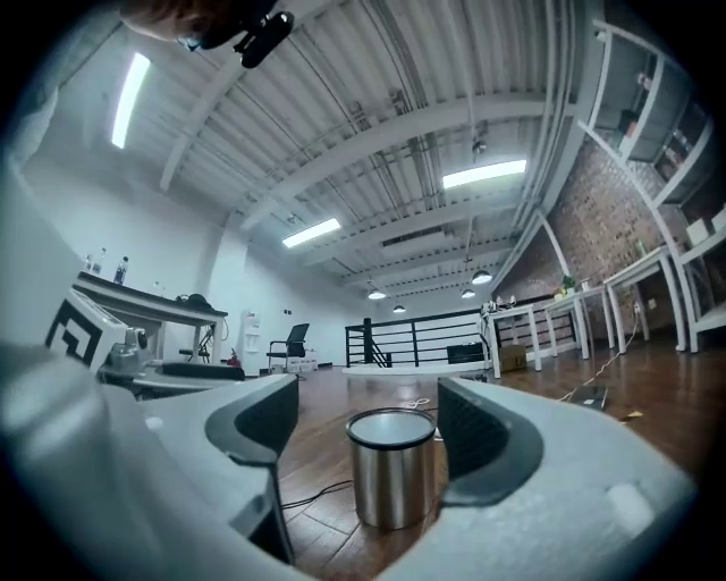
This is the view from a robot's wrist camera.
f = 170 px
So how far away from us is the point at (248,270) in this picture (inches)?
118.5in, roughly.
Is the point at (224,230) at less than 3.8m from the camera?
Yep
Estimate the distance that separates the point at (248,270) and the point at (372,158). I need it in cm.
Just about 300.8cm.
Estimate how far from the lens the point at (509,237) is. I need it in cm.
The point at (509,237) sits about 377.6cm away.
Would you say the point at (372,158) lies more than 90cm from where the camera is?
Yep
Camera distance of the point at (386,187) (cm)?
The depth is 258.1cm.
